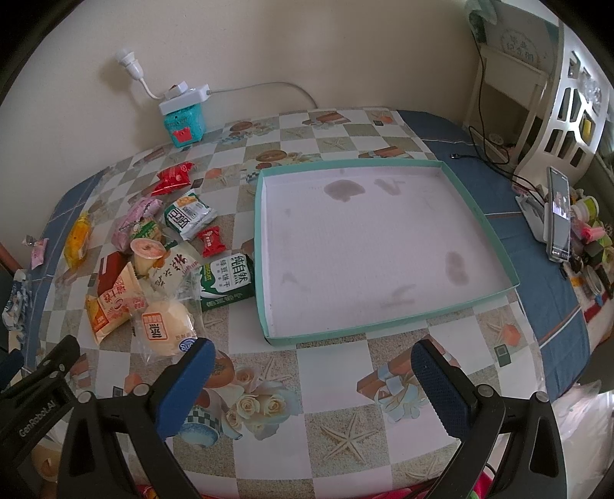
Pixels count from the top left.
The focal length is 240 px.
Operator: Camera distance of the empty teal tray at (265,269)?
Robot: 23.9 cm.
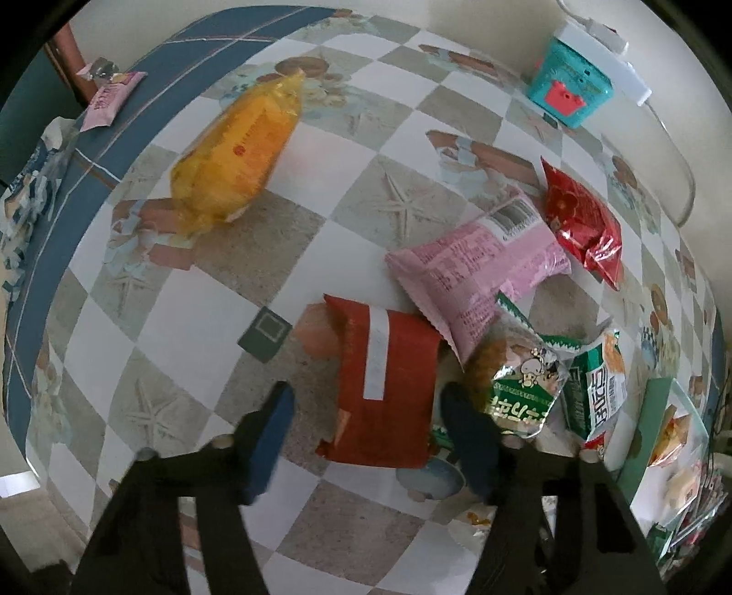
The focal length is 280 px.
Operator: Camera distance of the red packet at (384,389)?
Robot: 11.2 cm.
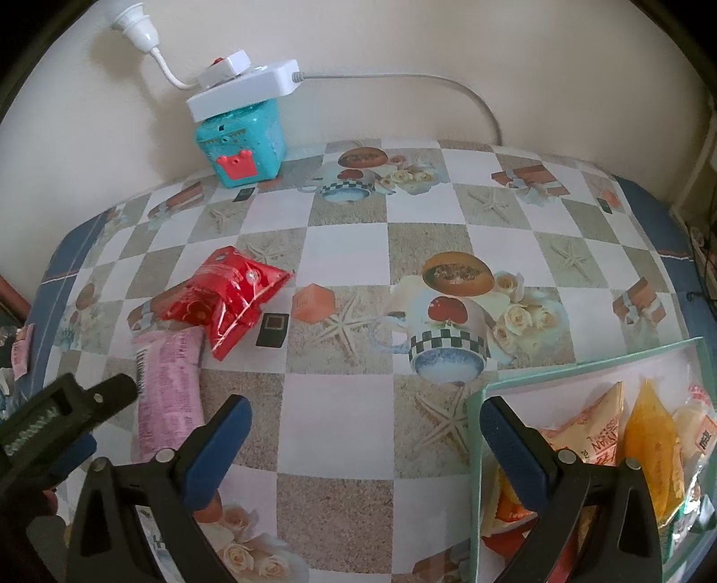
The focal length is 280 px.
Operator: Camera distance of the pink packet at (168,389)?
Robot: 13.2 cm.
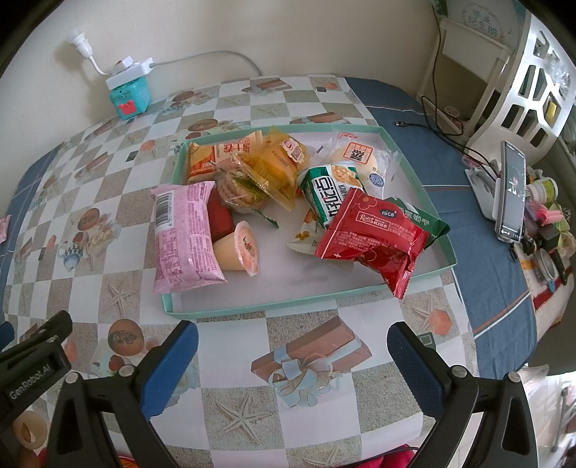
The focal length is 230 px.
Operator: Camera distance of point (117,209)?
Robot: 25.3 cm.
